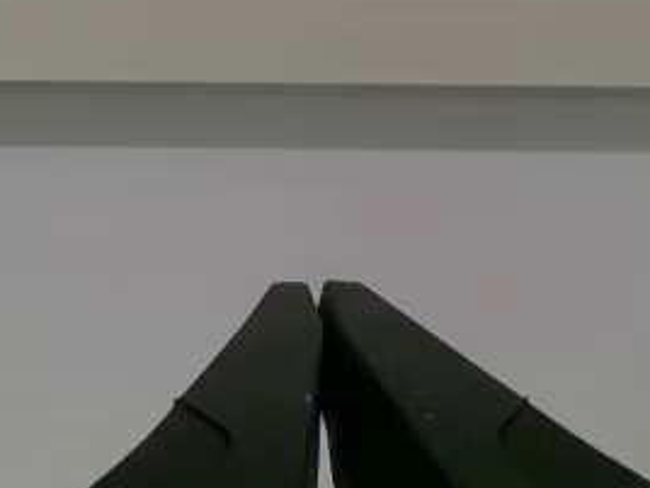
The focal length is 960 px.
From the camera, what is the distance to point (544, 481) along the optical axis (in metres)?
0.064

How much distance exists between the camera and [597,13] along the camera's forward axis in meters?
0.364

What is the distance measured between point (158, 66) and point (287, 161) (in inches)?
2.70

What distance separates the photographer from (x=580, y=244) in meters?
0.416

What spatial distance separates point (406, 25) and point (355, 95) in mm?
40

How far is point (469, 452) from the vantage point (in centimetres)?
6.8

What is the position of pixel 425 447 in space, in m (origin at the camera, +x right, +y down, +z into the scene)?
(0.007, 0.014, 0.069)

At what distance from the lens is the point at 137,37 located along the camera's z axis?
1.143 ft

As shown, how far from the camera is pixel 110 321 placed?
413mm

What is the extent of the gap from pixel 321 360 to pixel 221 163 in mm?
308

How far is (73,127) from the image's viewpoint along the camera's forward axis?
0.376 meters

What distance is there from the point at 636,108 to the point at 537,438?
1.155ft

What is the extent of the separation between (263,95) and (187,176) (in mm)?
45

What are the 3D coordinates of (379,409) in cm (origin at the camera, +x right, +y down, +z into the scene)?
(0.4, 1.3, 7.9)

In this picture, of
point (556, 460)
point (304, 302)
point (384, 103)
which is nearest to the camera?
point (556, 460)

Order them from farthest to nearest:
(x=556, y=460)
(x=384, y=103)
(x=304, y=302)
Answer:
(x=384, y=103) → (x=304, y=302) → (x=556, y=460)

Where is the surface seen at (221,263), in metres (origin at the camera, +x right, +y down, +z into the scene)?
(-0.044, 0.008, 0.404)

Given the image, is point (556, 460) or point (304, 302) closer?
point (556, 460)

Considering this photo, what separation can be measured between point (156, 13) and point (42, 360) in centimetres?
17.2

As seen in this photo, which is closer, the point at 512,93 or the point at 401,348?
the point at 401,348

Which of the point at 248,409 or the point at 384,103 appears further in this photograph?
the point at 384,103

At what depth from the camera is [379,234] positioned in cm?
40.7

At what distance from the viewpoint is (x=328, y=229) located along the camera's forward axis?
0.403 meters
